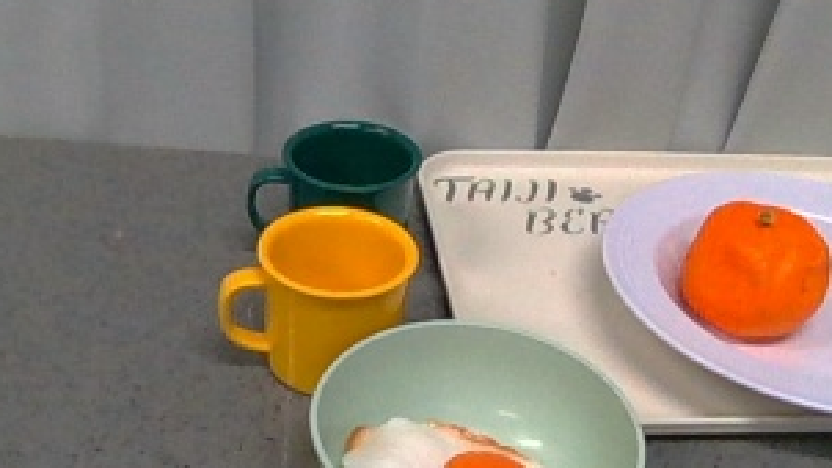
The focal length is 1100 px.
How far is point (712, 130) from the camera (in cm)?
75.0
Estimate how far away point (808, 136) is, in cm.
74.4
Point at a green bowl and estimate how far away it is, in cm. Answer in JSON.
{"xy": [508, 384], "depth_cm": 50.5}
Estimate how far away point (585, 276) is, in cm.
65.0
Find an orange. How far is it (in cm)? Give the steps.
Pixel: (758, 265)
Endpoints: (690, 250), (823, 295)
Apparent size = √((823 − 690)² + (295 − 250)²) = 140 px
Physical size ≈ 7.1 cm
Depth = focal length × physical size ÷ apparent size = 1100 × 7.1 ÷ 140 = 55.8 cm
